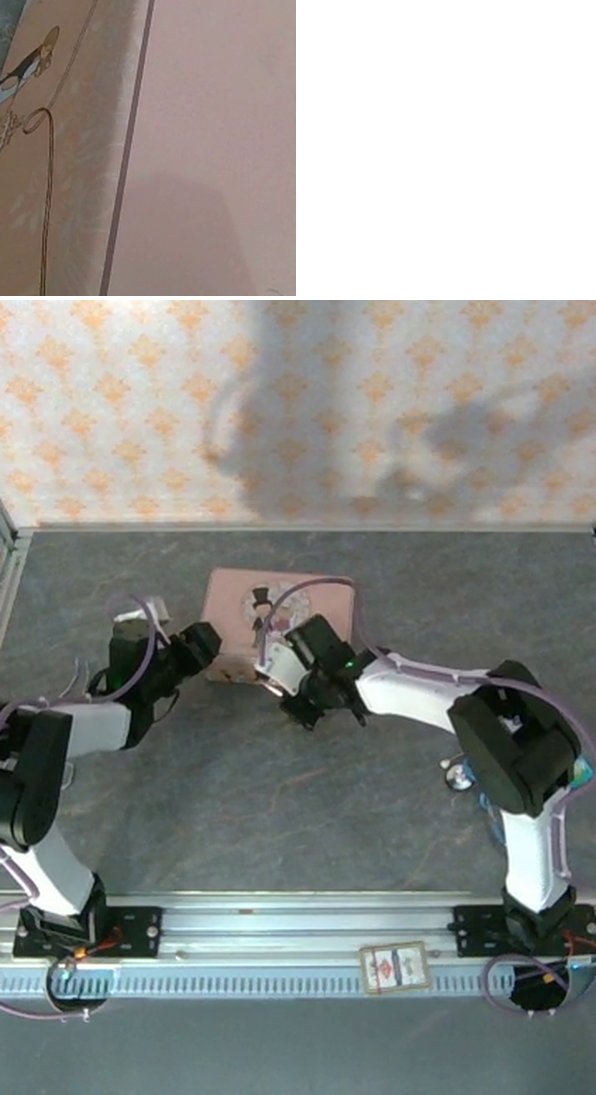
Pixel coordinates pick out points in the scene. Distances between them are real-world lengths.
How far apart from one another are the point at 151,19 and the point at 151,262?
5.6 centimetres

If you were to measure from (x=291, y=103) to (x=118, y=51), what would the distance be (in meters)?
0.060

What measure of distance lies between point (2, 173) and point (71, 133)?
36mm

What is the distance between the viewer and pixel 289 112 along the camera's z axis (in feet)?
0.504

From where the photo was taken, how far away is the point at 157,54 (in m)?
0.122

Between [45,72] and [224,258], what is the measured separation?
0.074m

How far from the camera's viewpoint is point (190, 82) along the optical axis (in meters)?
0.127

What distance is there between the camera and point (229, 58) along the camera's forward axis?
0.464 feet

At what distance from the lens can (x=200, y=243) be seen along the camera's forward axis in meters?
0.111

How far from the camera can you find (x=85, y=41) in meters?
0.139

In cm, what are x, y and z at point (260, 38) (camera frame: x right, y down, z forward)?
(3.2, -3.1, 15.6)

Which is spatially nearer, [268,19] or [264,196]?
[264,196]

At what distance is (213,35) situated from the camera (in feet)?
0.461

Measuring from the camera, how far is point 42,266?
0.338 feet

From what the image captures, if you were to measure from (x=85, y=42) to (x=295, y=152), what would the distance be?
6.3cm

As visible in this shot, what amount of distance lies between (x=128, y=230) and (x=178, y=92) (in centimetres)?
3.7

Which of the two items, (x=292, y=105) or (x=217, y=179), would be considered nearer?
(x=217, y=179)

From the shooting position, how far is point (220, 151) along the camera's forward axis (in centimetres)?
12.6

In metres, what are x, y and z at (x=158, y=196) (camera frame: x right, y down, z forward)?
(0.002, 0.009, 0.108)

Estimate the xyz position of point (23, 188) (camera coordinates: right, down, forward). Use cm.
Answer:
(-2.9, 0.9, 13.0)
